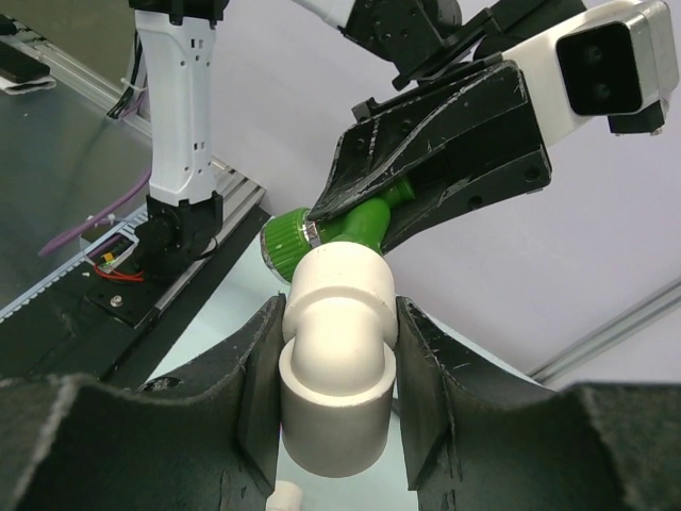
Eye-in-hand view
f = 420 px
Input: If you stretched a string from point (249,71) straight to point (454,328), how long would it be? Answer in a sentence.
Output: A straight line from point (249,71) to point (454,328) would be 66.1 cm long.
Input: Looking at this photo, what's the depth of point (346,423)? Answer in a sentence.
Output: In this image, the depth of point (346,423) is roughly 11.4 cm.
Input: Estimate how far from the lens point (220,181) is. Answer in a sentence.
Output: The image puts point (220,181) at a depth of 78.6 cm.
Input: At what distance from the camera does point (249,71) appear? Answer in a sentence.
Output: The range from the camera to point (249,71) is 71.6 cm.
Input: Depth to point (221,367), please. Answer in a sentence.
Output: From the lens, point (221,367) is about 8.5 cm away.
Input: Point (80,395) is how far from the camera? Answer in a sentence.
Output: The camera is separated from point (80,395) by 3.7 cm.
